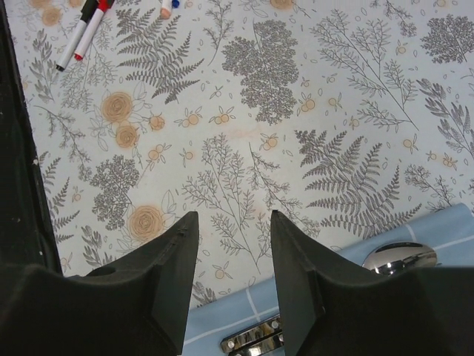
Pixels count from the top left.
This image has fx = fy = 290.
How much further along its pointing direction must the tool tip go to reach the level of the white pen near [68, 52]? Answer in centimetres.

27.9

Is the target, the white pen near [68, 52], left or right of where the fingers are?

left

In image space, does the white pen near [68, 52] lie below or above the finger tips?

above

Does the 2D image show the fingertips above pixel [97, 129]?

no

